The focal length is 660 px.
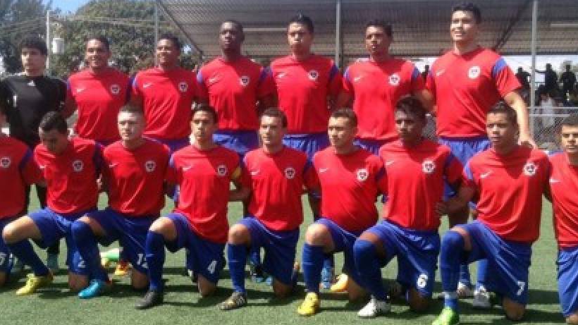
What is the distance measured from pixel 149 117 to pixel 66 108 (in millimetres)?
785

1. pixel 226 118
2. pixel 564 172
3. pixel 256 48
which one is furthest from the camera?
pixel 256 48

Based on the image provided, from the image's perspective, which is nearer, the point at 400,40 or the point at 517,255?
the point at 517,255

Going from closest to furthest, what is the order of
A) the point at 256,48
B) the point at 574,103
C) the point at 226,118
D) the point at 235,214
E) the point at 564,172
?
the point at 564,172 < the point at 226,118 < the point at 235,214 < the point at 574,103 < the point at 256,48

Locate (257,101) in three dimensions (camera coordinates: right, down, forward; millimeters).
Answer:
(-273, -529, 5672)

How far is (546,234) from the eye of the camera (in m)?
8.04

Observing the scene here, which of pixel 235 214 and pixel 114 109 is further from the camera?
pixel 235 214

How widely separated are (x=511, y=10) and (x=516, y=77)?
46.8ft

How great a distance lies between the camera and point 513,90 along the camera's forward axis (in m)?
4.86

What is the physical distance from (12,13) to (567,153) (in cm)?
6332

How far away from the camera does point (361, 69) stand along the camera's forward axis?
17.5ft

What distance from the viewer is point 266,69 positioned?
5653 millimetres

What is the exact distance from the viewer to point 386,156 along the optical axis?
4723mm

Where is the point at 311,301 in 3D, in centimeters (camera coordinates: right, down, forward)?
(15, 94, 447)

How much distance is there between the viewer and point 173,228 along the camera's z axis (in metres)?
4.76

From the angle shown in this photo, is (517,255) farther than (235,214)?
No

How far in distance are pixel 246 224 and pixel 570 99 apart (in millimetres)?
18010

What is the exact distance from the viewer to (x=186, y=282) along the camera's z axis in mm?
5358

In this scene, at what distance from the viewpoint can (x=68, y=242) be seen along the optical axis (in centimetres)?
504

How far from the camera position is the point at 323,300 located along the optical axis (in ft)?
15.8

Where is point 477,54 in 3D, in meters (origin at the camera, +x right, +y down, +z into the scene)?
(1.40, -0.80, 5.03)

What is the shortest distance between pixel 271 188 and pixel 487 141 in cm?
163

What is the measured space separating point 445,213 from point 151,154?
2242 mm
